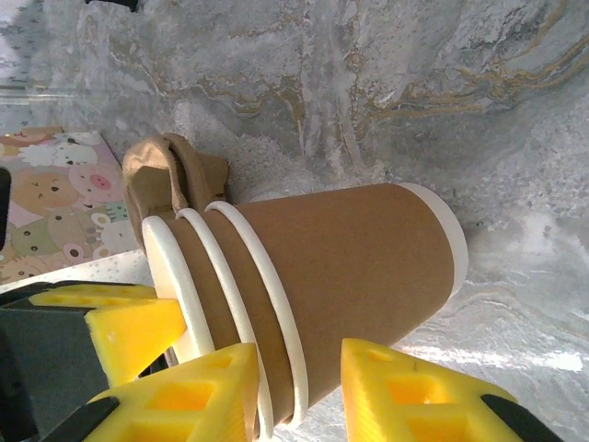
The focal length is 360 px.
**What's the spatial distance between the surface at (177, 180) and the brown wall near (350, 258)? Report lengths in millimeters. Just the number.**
154

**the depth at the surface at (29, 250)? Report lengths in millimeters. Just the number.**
326

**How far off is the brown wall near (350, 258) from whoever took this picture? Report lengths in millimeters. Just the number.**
124

